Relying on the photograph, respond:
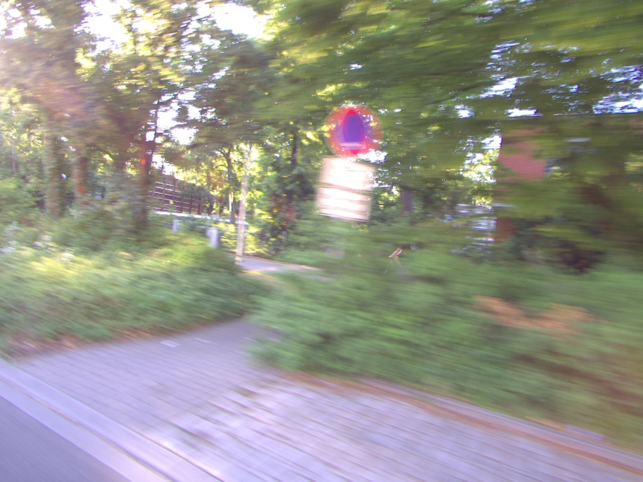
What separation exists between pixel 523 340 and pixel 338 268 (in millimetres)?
17020

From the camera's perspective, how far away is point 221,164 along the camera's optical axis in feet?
142

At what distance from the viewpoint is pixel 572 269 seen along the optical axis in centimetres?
1581

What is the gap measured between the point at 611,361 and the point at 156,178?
9185 millimetres

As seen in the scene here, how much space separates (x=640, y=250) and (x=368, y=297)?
15.5 ft

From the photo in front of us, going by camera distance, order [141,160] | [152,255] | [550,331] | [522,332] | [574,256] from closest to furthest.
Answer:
[550,331] < [522,332] < [152,255] < [141,160] < [574,256]

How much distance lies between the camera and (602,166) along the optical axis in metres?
4.39

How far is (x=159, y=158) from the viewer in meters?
10.2

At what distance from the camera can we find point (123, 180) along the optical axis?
9298mm

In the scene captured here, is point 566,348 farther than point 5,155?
No

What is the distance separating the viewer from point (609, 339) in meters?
3.14

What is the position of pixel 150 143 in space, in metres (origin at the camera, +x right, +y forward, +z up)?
(-4.23, 9.92, 2.32)

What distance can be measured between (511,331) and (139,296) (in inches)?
195

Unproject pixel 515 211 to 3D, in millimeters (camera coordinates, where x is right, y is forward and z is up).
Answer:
(2286, 4657, 331)

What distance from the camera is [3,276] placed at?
495cm

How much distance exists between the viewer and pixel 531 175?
4.53 metres

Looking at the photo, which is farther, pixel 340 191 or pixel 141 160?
pixel 141 160

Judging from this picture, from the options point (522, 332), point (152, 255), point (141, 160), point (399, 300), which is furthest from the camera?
point (141, 160)

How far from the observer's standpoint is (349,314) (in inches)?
178

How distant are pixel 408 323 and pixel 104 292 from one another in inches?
147

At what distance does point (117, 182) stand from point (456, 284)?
808 centimetres

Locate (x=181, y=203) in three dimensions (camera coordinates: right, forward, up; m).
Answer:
(-23.32, 66.90, 6.12)
